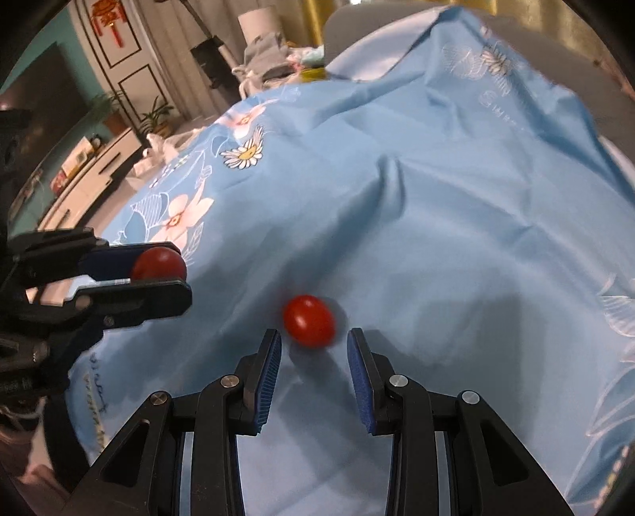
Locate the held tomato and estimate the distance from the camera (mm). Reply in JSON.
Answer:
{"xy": [159, 264], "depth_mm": 95}

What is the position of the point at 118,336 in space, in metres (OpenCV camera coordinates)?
(-0.173, 0.056, 0.156)

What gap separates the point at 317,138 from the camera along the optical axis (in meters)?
0.215

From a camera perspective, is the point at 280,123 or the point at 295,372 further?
the point at 280,123

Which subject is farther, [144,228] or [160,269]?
[144,228]

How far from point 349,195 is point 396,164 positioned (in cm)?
4.7

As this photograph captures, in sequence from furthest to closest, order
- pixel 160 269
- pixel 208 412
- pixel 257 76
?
pixel 257 76 → pixel 160 269 → pixel 208 412

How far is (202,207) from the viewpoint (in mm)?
209

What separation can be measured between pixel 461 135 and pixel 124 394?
387 mm

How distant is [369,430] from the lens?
66 mm

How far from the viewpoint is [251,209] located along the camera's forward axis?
0.642ft

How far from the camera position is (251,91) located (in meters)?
0.449

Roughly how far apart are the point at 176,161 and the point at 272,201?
220mm

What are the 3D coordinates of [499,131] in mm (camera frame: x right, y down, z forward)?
(206, -158, 182)

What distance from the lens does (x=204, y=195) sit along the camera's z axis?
0.218 metres

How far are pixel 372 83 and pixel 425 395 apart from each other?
15.21 inches

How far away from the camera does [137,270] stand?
92 mm

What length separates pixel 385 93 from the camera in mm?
272

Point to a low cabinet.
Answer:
(87, 167)
